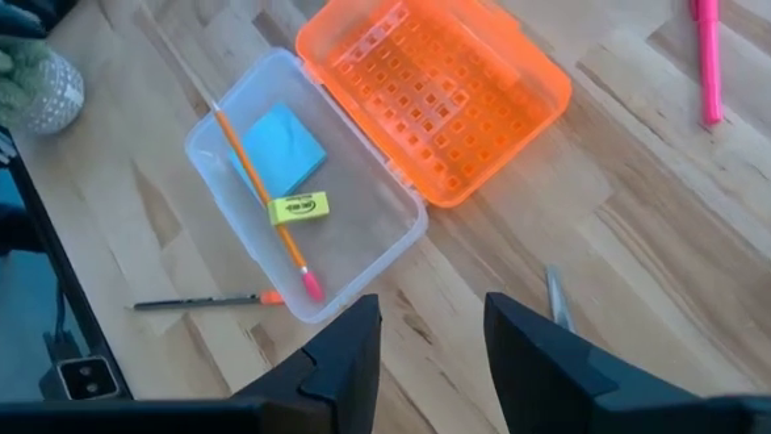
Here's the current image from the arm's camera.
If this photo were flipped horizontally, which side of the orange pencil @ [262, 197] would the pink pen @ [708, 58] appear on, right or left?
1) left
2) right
1)
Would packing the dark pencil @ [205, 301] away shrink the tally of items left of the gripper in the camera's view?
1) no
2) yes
2)
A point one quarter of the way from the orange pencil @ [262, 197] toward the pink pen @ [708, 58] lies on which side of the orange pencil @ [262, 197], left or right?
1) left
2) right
2)
